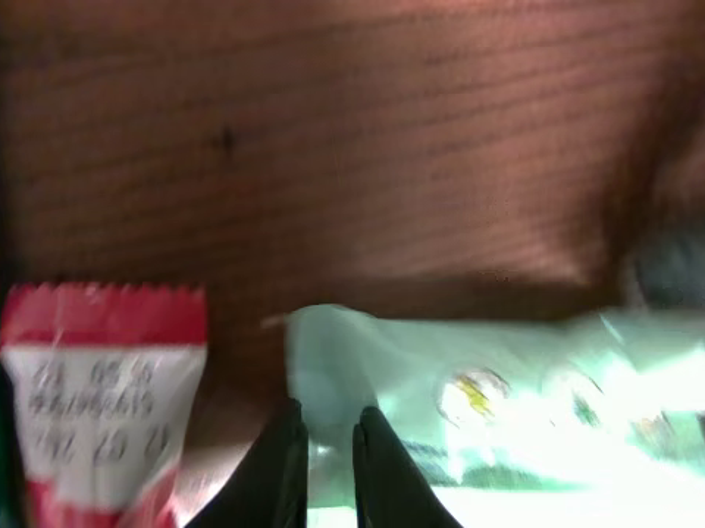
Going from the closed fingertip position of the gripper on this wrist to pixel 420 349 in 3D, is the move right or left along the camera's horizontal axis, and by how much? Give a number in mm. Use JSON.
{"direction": "right", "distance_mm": 18}

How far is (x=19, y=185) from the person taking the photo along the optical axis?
0.077 meters

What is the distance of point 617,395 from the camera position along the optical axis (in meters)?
0.102

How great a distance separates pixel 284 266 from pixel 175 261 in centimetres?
2.0

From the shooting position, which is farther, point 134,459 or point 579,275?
point 579,275

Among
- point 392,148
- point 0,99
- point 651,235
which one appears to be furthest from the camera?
point 651,235

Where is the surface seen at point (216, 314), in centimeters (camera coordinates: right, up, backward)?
(-2.6, -1.0, -9.0)

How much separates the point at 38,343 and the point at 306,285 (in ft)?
0.152

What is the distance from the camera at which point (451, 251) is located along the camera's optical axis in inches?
4.02

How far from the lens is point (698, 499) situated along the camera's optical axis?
0.131 m

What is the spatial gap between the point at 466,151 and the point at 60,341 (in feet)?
0.269

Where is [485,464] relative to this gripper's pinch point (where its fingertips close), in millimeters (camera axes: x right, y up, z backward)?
(32, -8, -5)

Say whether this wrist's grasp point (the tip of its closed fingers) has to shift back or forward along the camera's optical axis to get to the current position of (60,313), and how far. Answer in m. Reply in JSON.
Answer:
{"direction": "back", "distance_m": 0.021}

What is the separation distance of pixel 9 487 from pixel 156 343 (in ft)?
0.117

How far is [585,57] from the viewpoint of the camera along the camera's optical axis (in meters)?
0.103

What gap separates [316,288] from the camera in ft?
0.312

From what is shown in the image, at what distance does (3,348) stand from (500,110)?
0.100m

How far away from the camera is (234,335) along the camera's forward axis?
9.2 cm

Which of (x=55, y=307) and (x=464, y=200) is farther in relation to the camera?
(x=464, y=200)

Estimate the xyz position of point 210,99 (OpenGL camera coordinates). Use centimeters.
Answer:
(-2.5, 2.9, -8.3)

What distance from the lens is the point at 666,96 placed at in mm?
111

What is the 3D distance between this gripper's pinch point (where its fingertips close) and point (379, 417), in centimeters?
1.4

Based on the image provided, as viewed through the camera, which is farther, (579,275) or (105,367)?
(579,275)

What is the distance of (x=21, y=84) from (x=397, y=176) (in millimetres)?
67

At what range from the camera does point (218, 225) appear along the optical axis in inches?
3.44

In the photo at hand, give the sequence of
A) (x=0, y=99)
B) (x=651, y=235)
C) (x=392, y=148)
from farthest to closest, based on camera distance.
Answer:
(x=651, y=235), (x=392, y=148), (x=0, y=99)

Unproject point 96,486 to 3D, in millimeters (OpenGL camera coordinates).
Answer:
(-40, -35, -72)
